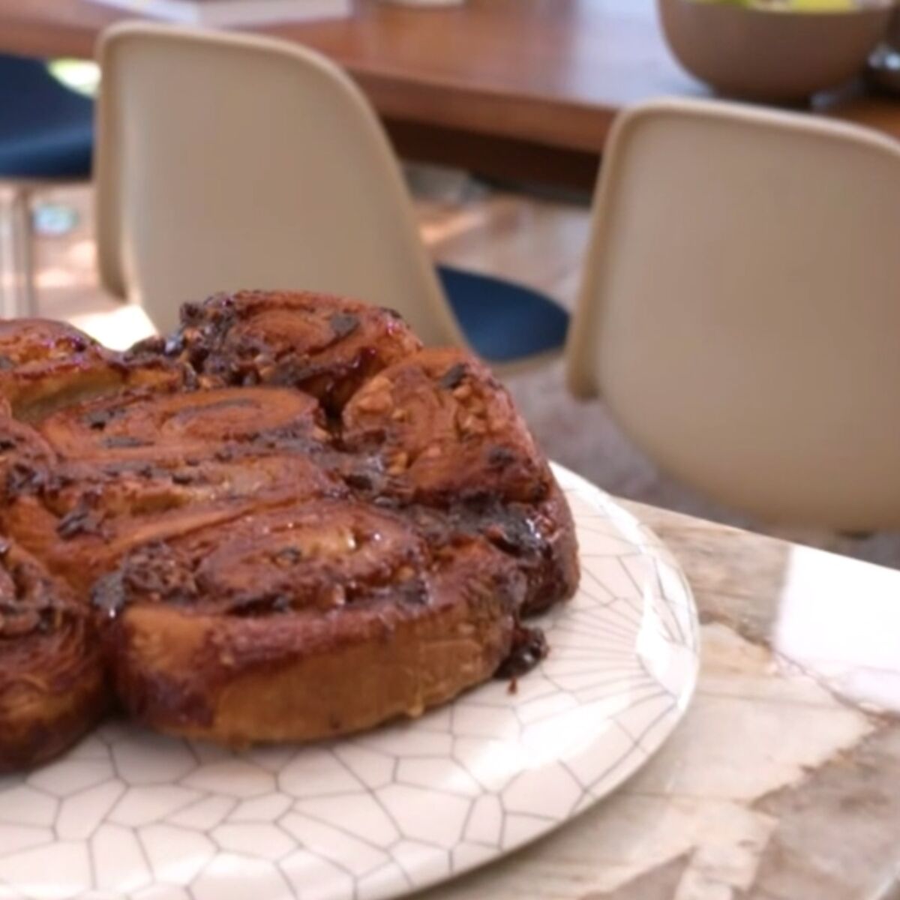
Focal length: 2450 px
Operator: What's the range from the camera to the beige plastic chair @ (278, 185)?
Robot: 2.55 m
